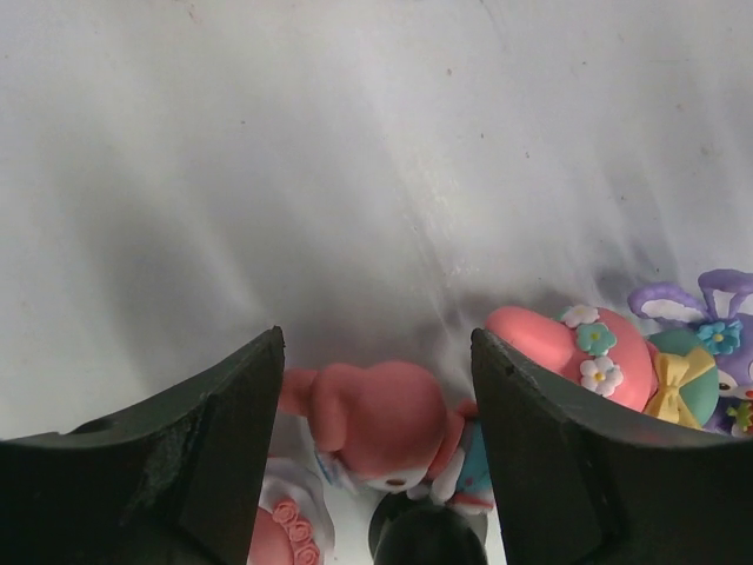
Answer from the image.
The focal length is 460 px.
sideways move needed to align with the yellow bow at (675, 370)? Right: 0.099 metres
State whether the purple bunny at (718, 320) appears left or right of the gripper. Right
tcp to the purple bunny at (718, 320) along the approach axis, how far 0.011 metres
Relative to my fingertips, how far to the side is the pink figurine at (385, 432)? Right: 0.003 metres
